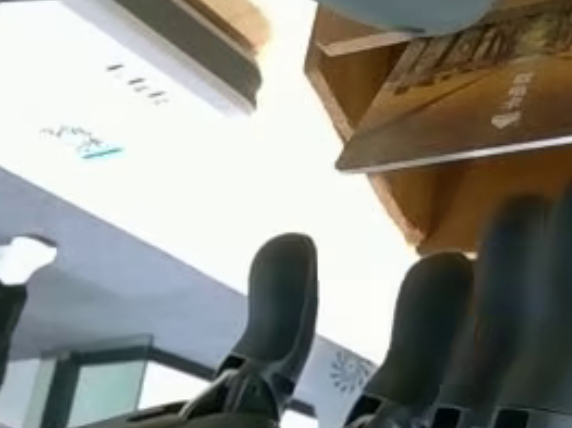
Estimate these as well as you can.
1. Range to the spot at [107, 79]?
Around 30.8 centimeters
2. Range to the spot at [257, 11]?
Around 30.7 centimeters
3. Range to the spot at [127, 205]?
Around 46.6 centimeters
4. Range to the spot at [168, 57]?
Around 29.4 centimeters
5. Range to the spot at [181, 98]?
Around 30.8 centimeters
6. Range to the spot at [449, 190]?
Around 19.9 centimeters
